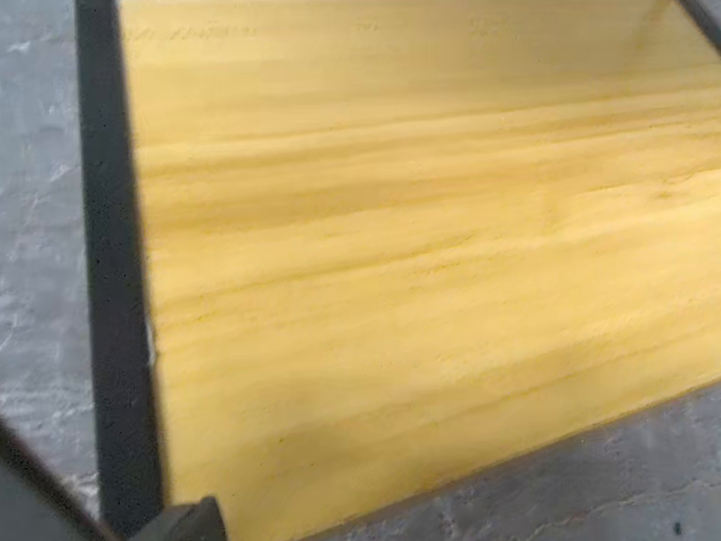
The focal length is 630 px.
Find the distance between point [176, 22] and the camera. Looks like 272 mm.
Please report the distance between the lens and point [248, 21]. I'd estimate 278 mm.
How far is point [42, 157] away from point [593, 273]? About 191 mm, straight-line.
